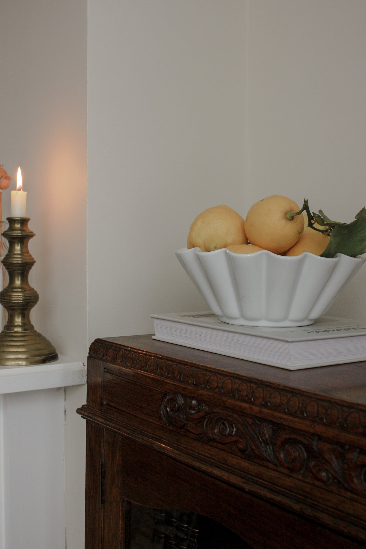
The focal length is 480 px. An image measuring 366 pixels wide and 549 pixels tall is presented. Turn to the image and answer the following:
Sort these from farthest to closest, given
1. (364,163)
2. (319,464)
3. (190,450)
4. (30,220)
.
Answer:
1. (30,220)
2. (364,163)
3. (190,450)
4. (319,464)

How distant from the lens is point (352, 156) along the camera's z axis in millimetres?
877

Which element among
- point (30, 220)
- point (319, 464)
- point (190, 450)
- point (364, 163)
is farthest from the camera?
point (30, 220)

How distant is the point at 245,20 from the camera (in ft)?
3.65

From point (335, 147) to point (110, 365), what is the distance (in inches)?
22.8

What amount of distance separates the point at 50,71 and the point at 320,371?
2.58ft

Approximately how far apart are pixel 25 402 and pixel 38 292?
23 cm

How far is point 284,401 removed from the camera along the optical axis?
0.44 metres

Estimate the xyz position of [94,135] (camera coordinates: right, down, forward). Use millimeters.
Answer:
(-157, -248, 860)

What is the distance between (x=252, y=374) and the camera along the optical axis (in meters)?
0.50

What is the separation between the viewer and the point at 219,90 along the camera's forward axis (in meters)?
1.07

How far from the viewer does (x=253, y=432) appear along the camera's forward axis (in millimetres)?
471

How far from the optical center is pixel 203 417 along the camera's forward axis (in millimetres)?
529

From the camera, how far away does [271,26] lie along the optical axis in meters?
1.05

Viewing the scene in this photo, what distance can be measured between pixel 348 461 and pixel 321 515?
6cm

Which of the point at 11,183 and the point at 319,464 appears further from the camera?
the point at 11,183

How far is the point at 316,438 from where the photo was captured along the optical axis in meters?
0.42

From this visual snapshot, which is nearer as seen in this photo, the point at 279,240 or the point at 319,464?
the point at 319,464

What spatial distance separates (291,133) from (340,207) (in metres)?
0.21

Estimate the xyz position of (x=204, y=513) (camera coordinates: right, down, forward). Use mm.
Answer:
(23, 261, 528)

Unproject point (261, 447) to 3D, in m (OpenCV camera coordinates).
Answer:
(0.07, 0.16, 0.46)

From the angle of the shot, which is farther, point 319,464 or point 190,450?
point 190,450

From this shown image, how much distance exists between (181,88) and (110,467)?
734 mm
